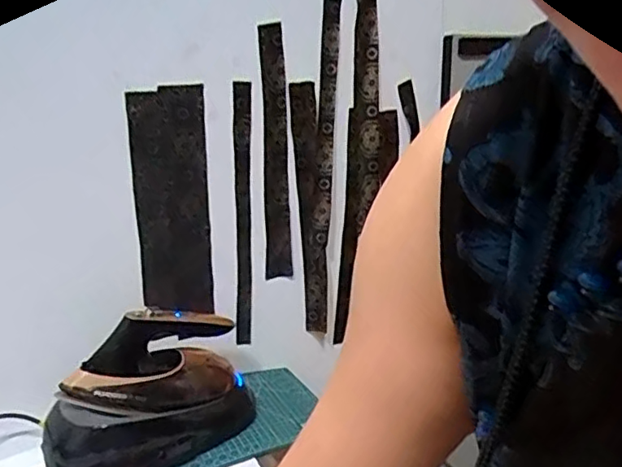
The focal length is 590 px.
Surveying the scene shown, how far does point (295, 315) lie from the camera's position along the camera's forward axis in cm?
108.6

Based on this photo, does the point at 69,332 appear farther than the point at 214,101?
Yes

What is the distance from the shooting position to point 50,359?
1011 millimetres

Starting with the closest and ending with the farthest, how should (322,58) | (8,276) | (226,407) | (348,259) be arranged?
(8,276) → (226,407) → (322,58) → (348,259)

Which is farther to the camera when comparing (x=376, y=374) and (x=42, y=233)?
(x=42, y=233)

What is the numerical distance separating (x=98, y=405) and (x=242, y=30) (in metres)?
0.587

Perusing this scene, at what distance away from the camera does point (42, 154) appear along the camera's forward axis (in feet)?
2.058

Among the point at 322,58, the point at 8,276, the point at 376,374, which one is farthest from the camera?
the point at 322,58

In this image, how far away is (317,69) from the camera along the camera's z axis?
0.990m

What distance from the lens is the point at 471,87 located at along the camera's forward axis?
0.828 ft

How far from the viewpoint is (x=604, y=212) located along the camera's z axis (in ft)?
0.646

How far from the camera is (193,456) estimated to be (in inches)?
32.95

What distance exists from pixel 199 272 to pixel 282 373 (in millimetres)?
257

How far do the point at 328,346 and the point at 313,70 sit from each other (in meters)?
0.516

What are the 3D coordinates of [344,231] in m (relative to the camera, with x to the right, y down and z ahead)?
(0.061, -0.004, 1.082)

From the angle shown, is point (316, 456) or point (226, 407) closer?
point (316, 456)

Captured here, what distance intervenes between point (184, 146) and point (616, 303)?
2.634ft

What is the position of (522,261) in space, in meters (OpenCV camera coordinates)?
(0.080, 0.011, 0.222)

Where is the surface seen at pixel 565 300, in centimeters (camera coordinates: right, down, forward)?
(8.9, 2.3, 20.7)

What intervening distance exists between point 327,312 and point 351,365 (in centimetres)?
79.4

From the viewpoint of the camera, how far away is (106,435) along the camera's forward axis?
30.94 inches

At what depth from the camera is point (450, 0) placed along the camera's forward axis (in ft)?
3.491

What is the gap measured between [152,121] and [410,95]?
47.1cm
